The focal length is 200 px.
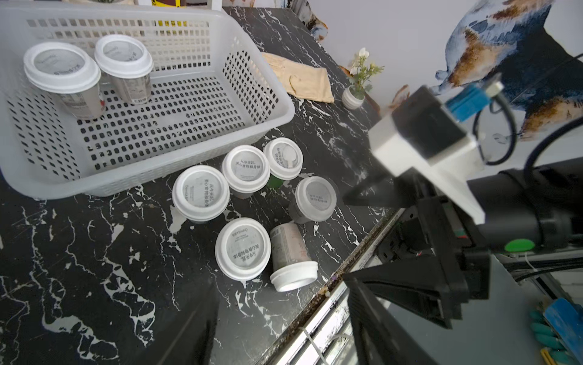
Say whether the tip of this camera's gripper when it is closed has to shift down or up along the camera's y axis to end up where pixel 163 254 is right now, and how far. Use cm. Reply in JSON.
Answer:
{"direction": "down", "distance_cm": 4.9}

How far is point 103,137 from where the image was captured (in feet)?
1.057

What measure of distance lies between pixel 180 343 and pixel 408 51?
2.498 feet

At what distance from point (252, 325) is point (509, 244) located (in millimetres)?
294

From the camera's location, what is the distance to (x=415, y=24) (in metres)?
0.555

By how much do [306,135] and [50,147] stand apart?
0.420m

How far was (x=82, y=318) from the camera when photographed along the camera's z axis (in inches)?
9.08

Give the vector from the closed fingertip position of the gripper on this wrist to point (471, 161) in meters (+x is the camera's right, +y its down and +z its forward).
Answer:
(0.128, -0.061, 0.045)

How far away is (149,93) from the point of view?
364mm

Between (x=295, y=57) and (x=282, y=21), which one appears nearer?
(x=295, y=57)

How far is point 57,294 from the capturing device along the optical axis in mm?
231

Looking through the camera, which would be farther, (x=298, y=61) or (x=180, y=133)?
(x=298, y=61)

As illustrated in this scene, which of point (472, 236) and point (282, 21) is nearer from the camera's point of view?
point (472, 236)

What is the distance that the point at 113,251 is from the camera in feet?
0.874

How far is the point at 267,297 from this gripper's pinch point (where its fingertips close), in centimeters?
24.8

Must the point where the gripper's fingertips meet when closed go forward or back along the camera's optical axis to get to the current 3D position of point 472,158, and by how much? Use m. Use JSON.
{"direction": "forward", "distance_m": 0.043}

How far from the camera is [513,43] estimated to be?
447 mm

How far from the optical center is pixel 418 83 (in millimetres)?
598

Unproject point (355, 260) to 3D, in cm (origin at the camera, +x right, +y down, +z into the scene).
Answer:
(13.8, 15.1, 40.0)

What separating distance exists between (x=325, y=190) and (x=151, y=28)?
38.1cm

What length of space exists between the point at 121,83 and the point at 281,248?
13.19 inches

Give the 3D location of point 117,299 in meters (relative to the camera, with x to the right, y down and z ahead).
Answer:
(-0.204, 0.139, 0.248)

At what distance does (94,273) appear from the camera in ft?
0.820

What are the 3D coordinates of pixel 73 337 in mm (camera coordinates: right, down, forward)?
(-231, 163, 222)

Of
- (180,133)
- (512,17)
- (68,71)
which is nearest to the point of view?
(68,71)

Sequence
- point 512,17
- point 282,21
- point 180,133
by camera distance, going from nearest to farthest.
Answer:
point 180,133, point 512,17, point 282,21

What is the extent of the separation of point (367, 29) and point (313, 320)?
2.481ft
